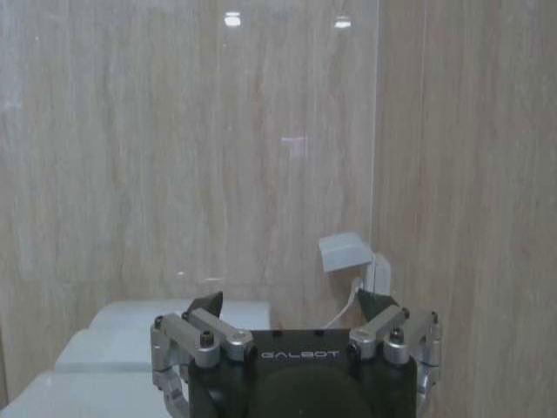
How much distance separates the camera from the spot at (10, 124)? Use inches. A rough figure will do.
29 in
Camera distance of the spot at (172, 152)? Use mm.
756 mm
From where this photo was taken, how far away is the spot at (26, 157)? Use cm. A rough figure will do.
76 cm
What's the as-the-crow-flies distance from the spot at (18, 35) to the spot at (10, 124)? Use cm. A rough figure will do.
17 cm
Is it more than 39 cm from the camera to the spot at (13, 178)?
yes
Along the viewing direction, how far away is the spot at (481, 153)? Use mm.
353 mm
